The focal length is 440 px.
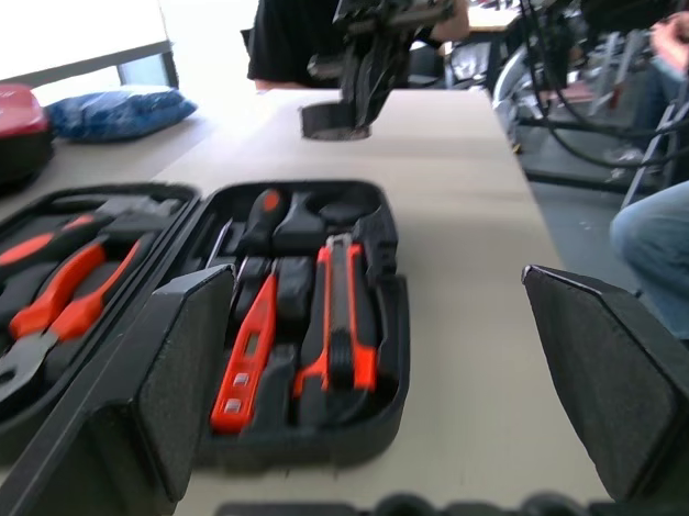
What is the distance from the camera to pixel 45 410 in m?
0.17

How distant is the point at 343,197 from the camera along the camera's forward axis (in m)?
0.35

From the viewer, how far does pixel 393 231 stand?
0.921 feet

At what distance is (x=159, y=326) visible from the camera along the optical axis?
0.07 m

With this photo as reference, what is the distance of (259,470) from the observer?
6.90 inches

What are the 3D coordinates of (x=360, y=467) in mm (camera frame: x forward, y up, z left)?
(178, -86, -7)

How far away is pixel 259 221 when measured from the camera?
0.31 meters

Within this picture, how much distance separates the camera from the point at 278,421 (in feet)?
0.58

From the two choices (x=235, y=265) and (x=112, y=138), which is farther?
(x=112, y=138)

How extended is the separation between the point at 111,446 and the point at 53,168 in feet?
1.82

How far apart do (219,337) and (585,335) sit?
72 mm

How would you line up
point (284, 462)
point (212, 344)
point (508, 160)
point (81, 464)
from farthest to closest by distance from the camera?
point (508, 160)
point (284, 462)
point (212, 344)
point (81, 464)

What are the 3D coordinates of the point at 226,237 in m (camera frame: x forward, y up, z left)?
(0.307, 0.014, 0.083)

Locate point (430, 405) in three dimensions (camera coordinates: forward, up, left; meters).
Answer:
(0.202, -0.069, -0.040)

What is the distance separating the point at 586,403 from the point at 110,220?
0.33 metres

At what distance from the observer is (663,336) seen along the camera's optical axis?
0.215 ft

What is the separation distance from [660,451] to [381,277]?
0.18m

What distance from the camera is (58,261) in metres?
0.28

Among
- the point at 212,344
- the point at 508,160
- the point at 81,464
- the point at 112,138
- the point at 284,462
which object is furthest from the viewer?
the point at 112,138

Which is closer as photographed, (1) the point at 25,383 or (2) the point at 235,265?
(1) the point at 25,383

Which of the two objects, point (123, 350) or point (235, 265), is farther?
point (235, 265)

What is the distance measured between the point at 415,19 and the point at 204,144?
0.36 m

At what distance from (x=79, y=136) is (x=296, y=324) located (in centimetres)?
51.1
